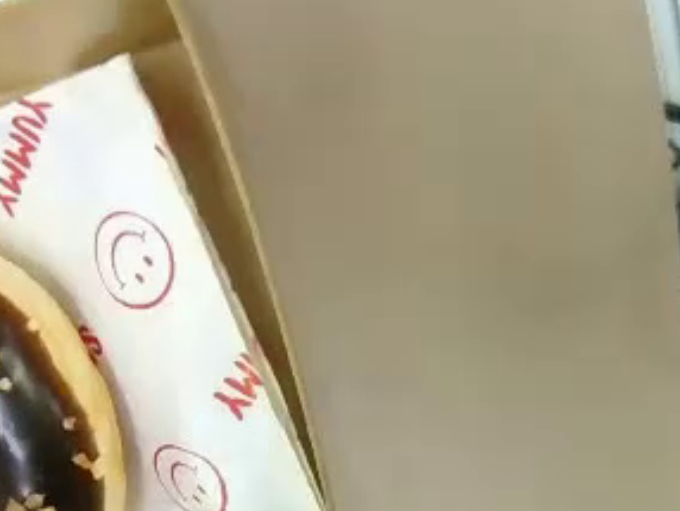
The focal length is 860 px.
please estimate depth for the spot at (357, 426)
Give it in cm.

50.0

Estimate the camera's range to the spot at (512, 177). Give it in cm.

44.1

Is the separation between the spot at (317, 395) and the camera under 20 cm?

No.

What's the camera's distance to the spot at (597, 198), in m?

0.444

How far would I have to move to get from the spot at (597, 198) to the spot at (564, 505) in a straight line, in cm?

20.2

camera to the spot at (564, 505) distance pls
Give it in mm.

518

